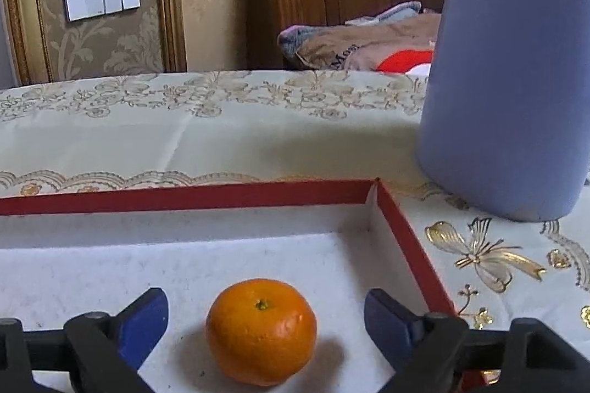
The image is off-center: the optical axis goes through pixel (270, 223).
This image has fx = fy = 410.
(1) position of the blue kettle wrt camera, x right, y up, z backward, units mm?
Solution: (160, 60, -217)
